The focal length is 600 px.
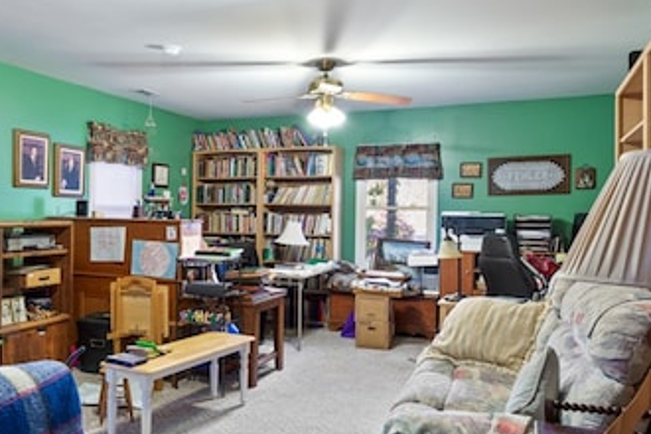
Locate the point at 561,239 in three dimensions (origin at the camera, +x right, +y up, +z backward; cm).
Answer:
(224, -24, -633)

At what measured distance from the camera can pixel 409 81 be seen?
5444 mm

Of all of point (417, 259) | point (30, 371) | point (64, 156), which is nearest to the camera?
point (30, 371)

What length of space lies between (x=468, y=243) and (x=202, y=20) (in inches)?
138

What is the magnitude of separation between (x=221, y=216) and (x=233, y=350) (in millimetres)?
3514

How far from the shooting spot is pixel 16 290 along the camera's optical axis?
13.9 ft

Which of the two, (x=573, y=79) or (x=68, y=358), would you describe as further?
(x=573, y=79)

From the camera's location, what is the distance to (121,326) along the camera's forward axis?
13.5 feet

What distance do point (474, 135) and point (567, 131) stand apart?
0.84 metres

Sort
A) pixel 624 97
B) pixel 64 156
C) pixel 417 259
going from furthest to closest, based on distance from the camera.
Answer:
pixel 417 259 → pixel 64 156 → pixel 624 97

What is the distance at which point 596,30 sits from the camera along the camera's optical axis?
414cm

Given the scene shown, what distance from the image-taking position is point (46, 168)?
15.8 ft

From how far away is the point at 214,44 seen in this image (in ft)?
13.4

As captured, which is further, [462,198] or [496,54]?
[462,198]

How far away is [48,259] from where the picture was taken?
15.2ft

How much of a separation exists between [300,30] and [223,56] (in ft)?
2.65

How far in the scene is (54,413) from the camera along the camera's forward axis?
4.25ft

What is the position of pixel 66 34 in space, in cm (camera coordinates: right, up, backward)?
(-170, 120, -375)

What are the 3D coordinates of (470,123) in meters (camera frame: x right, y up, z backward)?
(1.45, 0.96, -6.64)

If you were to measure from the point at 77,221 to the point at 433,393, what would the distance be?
328 cm

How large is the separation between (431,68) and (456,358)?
2408 millimetres

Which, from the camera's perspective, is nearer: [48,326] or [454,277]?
[48,326]

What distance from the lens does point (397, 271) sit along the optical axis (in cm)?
659
